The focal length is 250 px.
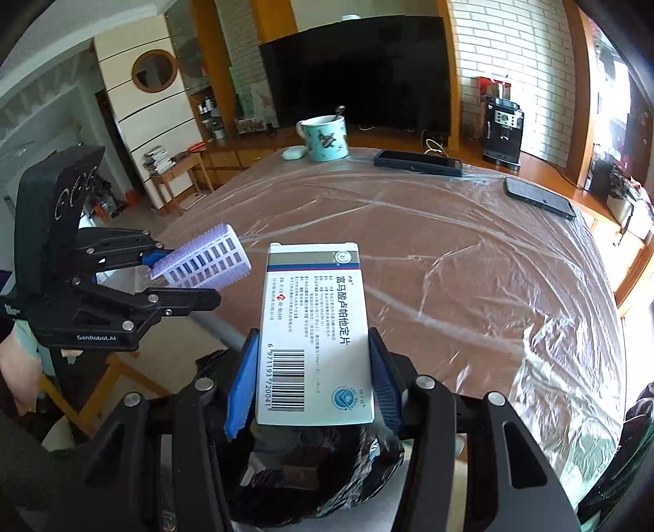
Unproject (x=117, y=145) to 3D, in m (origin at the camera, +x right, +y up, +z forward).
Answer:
(-2.761, 1.826, 2.351)

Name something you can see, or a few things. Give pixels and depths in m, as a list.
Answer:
- coffee machine (502,131): 0.829 m
- big television (356,69): 1.076 m

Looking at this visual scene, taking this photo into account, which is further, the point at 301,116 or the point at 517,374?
the point at 301,116

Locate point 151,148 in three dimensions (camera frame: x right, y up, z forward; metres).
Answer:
(-1.676, 1.305, 1.943)

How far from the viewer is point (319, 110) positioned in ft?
4.635

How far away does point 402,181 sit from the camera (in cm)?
35.6

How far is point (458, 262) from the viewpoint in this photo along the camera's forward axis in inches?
9.00

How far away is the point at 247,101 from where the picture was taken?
1.993m

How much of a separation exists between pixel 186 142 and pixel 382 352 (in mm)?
2996

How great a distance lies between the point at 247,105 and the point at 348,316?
2.641m

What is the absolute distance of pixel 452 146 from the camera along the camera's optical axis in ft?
3.650

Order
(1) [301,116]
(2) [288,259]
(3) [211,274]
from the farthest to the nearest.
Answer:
(1) [301,116], (3) [211,274], (2) [288,259]

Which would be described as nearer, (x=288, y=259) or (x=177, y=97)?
(x=288, y=259)

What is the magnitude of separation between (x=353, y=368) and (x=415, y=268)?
162 mm

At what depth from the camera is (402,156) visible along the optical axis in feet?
1.300

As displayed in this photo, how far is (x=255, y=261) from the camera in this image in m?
0.285

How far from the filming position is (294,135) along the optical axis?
1691 millimetres

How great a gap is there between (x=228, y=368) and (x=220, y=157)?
2.402m
